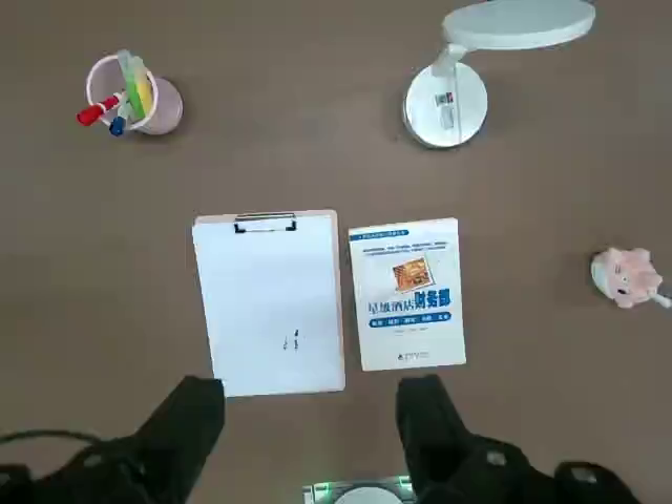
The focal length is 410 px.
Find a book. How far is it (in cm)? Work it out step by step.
Pixel: (406, 293)
Endpoints: (402, 223), (414, 366)
Apparent size = sqrt((414 - 402)^2 + (366 - 223)^2) = 144 px
True size: about 24.1 cm
Depth = focal length * true size / apparent size = 410 * 24.1 / 144 = 68.6 cm
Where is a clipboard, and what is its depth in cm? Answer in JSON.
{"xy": [271, 301], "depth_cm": 65.8}
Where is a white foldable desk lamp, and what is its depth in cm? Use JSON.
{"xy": [447, 101], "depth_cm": 58.1}
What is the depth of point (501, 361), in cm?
68.9
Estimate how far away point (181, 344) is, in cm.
67.7
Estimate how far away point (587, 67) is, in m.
0.598
